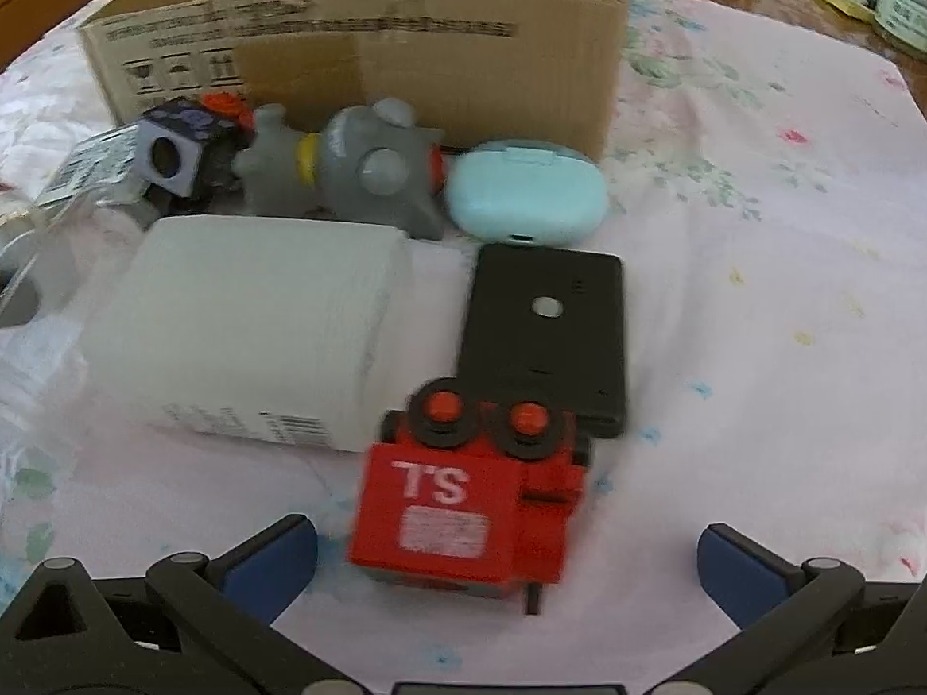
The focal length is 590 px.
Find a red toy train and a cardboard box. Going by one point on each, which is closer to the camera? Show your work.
Red toy train: at (473, 489), depth ≈ 13.1 cm
Cardboard box: at (482, 9), depth ≈ 17.5 cm
Compare the depths: 13.1 < 17.5
Answer: red toy train
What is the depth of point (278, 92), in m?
0.216
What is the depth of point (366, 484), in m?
0.130
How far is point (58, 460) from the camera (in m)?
0.157
